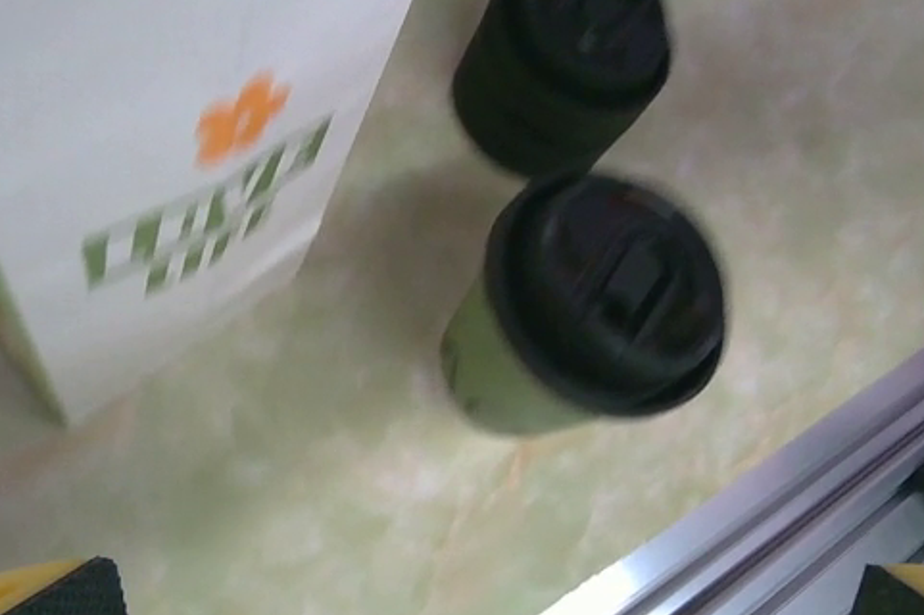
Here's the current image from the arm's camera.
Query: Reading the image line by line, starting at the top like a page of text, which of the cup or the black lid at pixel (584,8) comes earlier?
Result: the black lid
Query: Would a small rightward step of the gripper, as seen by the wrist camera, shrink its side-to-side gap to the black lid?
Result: yes
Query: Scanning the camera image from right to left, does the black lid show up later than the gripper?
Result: no
